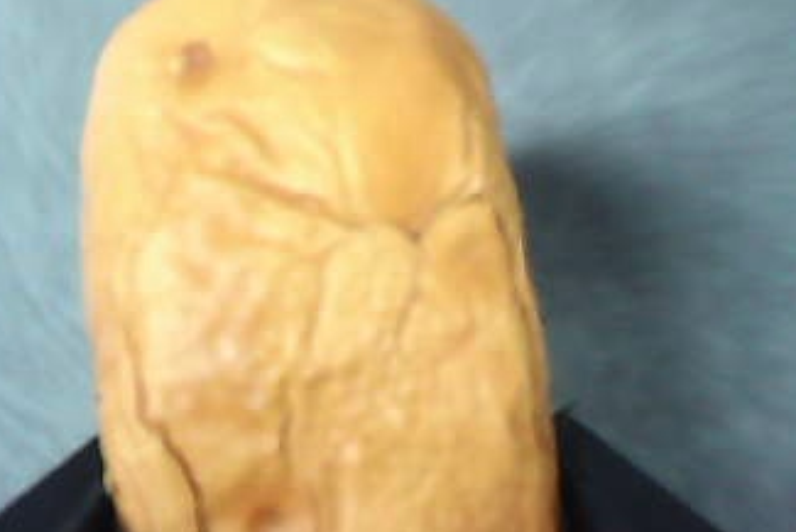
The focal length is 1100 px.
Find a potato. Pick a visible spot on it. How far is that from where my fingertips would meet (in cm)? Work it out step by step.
Where the fingertips would meet: pixel (346, 455), depth ≈ 12.3 cm
Potato: pixel (314, 329), depth ≈ 10.0 cm
Forward = object depth − fingertip depth = 10.0 − 12.3 = -2.3 cm
Right of the fingertips ≈ -0.3 cm
Down from the fingertips ≈ -1.7 cm
Straight-line distance = √(forward² + right² + down²) = √((-2.3)² + (-0.3)² + (-1.7)²) = 2.9 cm
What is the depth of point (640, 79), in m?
0.195
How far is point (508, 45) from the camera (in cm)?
20.0
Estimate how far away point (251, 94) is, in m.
0.105
